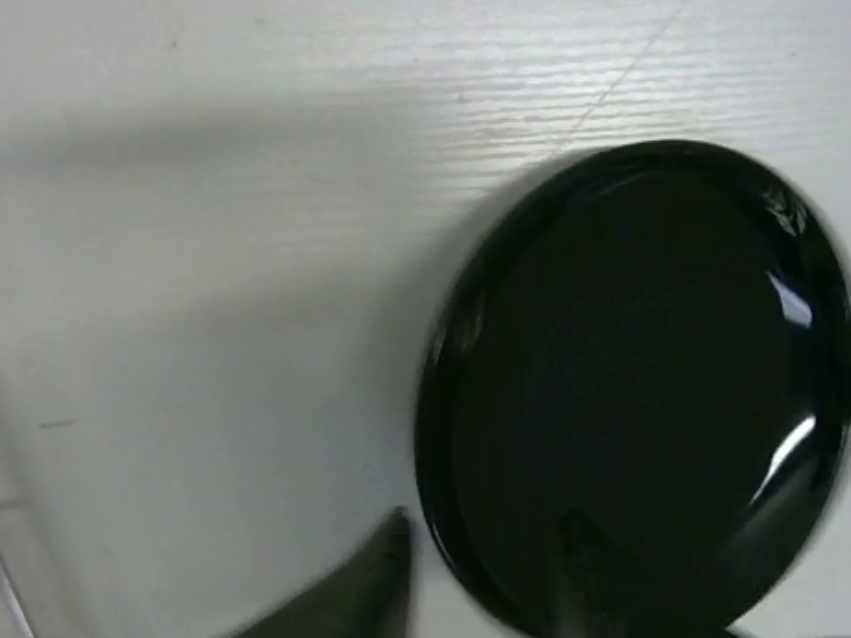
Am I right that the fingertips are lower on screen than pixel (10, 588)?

nope

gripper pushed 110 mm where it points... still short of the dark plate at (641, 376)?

nope

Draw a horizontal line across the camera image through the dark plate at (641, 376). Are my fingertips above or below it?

below

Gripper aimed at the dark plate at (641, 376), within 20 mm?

nope

